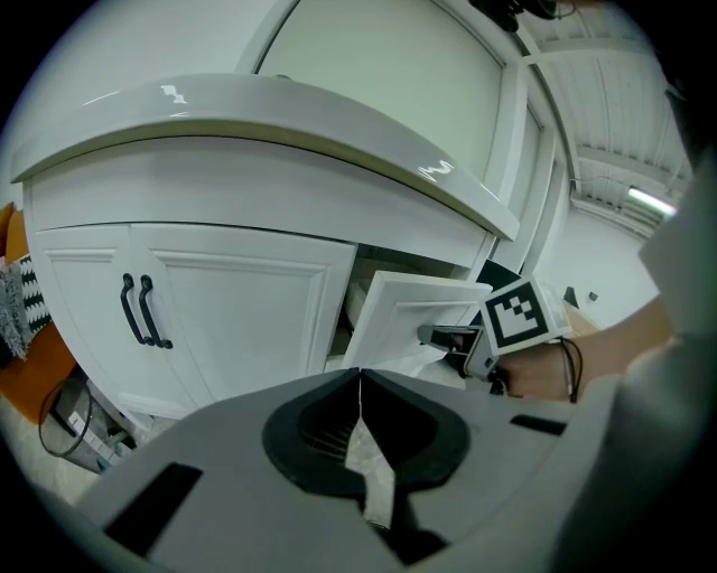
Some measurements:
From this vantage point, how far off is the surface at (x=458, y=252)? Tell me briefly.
Looks like 31 cm.
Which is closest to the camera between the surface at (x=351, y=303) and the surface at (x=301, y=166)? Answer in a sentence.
The surface at (x=301, y=166) is closest.
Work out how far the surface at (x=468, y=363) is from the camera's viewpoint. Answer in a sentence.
Its depth is about 17 cm.
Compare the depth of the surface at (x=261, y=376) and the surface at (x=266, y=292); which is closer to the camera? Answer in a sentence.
That would be the surface at (x=266, y=292).
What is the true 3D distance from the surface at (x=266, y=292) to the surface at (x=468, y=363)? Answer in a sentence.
I get 26 cm.
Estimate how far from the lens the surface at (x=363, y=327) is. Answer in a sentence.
I'd estimate 21 cm.
